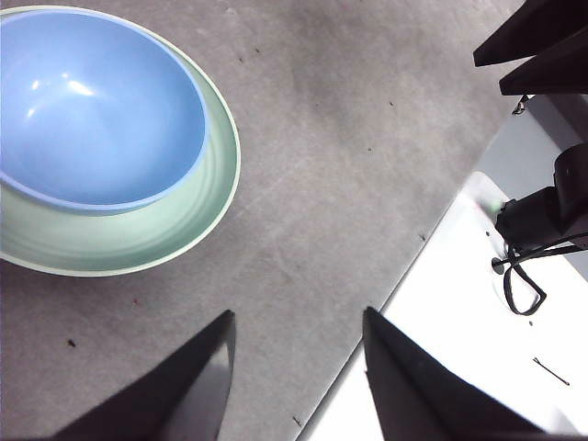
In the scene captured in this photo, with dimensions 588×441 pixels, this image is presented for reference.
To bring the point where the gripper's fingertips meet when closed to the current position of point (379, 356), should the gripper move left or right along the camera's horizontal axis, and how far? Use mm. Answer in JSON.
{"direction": "right", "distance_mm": 18}

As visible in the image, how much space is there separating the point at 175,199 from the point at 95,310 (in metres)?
0.09

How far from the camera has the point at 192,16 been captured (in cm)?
38.2

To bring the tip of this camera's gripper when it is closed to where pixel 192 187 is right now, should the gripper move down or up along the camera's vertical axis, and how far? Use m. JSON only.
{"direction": "up", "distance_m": 0.052}

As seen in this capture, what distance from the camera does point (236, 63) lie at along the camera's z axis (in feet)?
1.27

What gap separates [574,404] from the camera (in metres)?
0.45

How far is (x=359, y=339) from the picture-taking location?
1.147ft

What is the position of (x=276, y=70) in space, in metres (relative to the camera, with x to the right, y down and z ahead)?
(-0.024, -0.148, 0.409)

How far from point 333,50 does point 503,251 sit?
0.30 meters

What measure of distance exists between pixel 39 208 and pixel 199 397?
0.19 metres

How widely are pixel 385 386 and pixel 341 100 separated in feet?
1.25

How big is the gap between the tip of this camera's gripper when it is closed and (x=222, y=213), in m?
0.16

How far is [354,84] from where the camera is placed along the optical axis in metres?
0.46

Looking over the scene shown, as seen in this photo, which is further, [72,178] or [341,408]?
[341,408]

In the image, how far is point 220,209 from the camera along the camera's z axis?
27.4cm

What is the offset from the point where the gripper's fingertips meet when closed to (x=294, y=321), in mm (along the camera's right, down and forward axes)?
(-6, 49, 204)

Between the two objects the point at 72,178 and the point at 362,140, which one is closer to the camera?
the point at 72,178

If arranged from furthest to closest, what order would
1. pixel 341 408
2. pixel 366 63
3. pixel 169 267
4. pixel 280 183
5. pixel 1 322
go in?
pixel 366 63, pixel 280 183, pixel 341 408, pixel 169 267, pixel 1 322

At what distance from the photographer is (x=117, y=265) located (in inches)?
9.20

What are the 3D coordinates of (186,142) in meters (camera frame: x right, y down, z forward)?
(-0.076, -0.052, 0.279)

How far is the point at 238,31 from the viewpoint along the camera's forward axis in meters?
0.40

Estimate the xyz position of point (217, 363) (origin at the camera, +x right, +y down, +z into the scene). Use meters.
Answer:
(-0.020, 0.034, 0.100)

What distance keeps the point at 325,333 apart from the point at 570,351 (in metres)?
0.32

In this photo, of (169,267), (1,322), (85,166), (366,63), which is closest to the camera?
(1,322)

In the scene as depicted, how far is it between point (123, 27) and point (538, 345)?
488 mm

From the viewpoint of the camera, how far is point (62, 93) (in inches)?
10.59

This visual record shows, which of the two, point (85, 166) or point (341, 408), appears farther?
point (341, 408)
